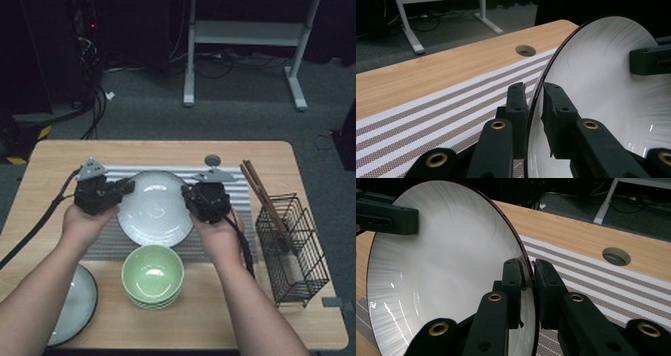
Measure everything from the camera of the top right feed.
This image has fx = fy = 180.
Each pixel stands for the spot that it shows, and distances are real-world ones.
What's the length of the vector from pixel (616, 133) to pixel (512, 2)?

2399 millimetres

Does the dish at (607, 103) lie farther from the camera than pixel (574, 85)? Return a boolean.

True

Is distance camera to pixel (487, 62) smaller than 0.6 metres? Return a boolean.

True

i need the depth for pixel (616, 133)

166 millimetres

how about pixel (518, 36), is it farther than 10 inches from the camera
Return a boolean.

True

